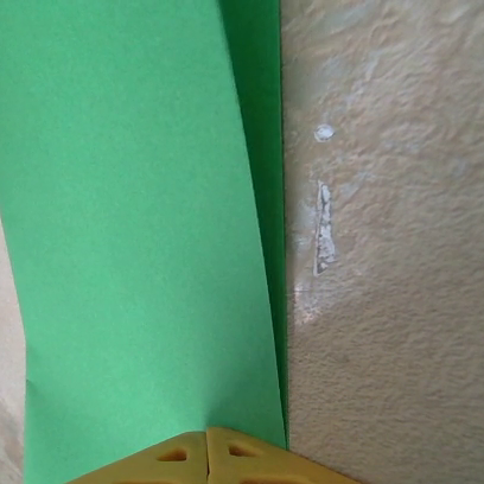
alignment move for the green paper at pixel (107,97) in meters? 0.019 left; 0.065 up
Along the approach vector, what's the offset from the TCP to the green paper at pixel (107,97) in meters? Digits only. 0.017
